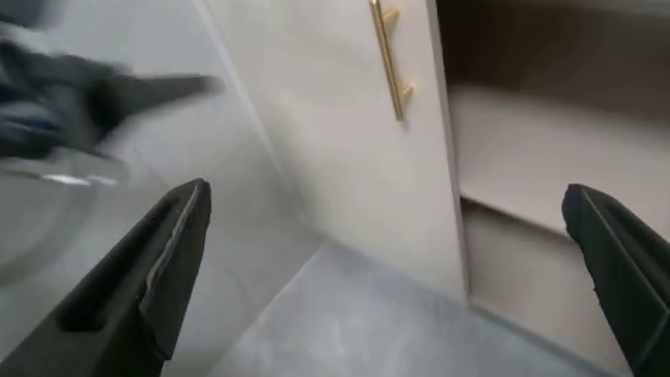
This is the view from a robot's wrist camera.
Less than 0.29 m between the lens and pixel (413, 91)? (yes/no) no
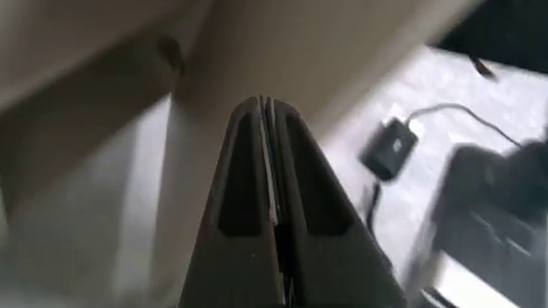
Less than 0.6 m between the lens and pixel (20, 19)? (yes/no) yes
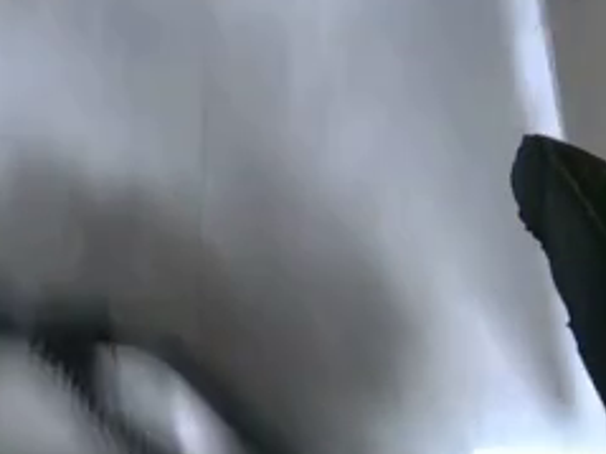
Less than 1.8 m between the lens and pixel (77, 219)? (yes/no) yes
